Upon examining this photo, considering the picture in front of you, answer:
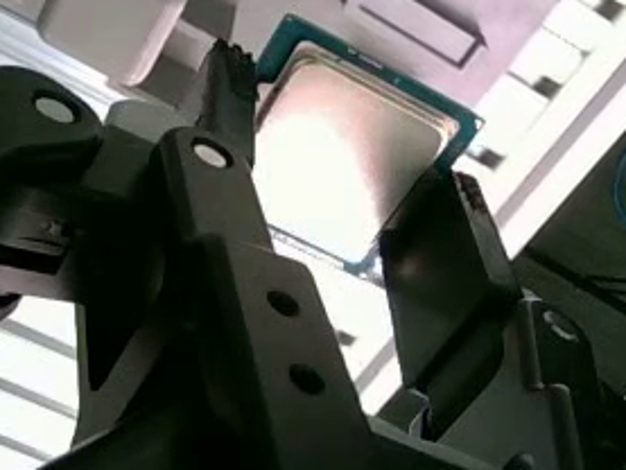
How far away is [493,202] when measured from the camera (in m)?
0.412

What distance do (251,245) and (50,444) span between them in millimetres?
435

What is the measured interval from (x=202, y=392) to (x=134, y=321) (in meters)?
0.027

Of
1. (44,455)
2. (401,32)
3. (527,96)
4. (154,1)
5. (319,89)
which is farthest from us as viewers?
(44,455)

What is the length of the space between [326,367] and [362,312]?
362mm

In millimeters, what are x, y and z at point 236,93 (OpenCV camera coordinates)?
(-12, -23, 142)

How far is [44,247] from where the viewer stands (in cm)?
10.9

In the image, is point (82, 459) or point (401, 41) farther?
point (401, 41)

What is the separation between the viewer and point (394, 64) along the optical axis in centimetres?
36.7

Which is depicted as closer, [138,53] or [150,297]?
[150,297]

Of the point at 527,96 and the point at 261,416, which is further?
the point at 527,96

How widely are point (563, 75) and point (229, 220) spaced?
30.7 cm

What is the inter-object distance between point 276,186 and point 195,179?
0.176ft

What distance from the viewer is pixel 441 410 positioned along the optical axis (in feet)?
0.435

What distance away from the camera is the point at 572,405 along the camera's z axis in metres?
0.103

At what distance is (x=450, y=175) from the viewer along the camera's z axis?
16.0cm

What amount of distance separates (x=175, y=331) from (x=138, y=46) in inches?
5.34

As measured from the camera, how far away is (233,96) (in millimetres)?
142

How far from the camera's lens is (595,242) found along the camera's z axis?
1.448 metres

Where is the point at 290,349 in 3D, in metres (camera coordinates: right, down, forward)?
(-0.002, 0.011, 0.084)

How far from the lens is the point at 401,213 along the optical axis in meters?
0.164

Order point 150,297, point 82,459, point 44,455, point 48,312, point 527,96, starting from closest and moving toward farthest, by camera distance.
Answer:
point 82,459, point 150,297, point 527,96, point 48,312, point 44,455

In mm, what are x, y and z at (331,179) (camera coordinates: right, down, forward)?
(3, -10, 160)
